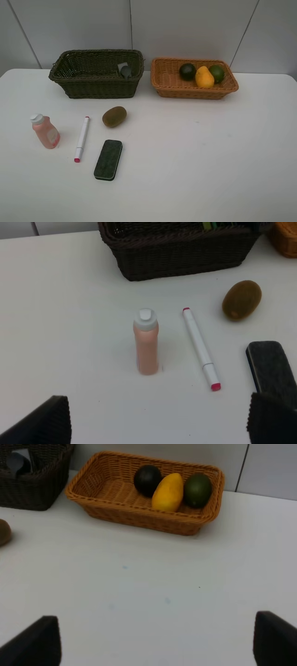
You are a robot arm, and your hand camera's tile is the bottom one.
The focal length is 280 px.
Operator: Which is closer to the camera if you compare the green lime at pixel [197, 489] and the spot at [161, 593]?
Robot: The nearer one is the spot at [161, 593].
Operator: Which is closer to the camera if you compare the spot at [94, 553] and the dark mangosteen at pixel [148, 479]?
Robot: The nearer one is the spot at [94, 553].
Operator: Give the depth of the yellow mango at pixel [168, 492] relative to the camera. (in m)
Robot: I'd estimate 0.553 m.
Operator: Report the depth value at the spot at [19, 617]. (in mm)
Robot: 421 mm, roughly.
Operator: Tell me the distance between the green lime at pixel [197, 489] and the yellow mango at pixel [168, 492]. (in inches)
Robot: ~2.6 in
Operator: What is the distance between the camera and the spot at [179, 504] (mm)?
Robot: About 563 mm from the camera.
